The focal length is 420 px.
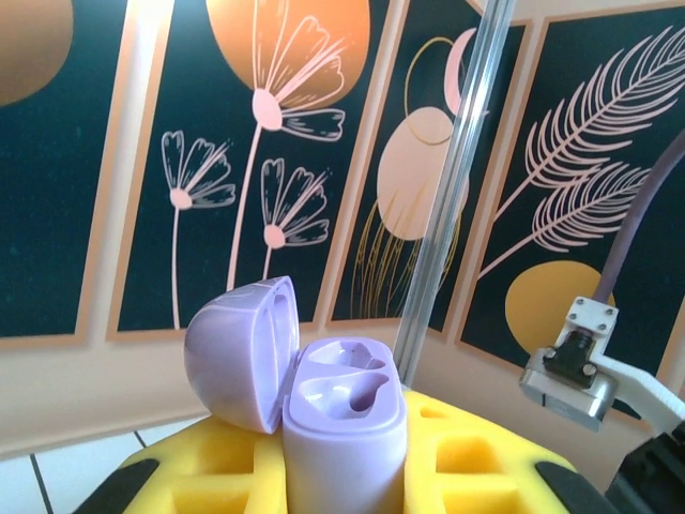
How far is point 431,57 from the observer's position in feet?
2.427

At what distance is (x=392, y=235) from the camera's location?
2.601 ft

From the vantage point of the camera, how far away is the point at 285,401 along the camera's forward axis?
7.1 cm

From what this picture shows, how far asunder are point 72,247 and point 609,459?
31.06 inches

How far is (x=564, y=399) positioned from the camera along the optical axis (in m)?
0.212

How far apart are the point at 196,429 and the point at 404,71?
2.383ft

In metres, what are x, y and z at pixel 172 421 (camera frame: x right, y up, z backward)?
(-0.212, -0.205, -0.532)

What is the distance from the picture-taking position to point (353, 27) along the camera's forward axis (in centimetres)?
60.5

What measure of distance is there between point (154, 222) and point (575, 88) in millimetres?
703

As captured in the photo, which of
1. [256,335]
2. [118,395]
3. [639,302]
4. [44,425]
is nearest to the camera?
[256,335]

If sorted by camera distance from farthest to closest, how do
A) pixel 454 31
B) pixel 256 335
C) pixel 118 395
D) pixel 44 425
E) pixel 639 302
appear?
1. pixel 454 31
2. pixel 639 302
3. pixel 118 395
4. pixel 44 425
5. pixel 256 335

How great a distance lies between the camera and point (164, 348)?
1.743 ft

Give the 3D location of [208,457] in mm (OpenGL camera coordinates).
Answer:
(-21, -32, -68)

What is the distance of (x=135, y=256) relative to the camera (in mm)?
479

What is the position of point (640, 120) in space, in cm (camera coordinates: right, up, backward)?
(46.5, 21.5, -64.9)

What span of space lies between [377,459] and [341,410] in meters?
0.014

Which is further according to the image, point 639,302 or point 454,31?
point 454,31

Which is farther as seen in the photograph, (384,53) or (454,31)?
(454,31)

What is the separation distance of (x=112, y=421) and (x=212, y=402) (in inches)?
20.85

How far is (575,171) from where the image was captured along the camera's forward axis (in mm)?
711

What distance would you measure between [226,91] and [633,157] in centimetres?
61.2

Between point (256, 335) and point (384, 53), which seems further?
point (384, 53)

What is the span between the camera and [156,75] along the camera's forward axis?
1.458ft
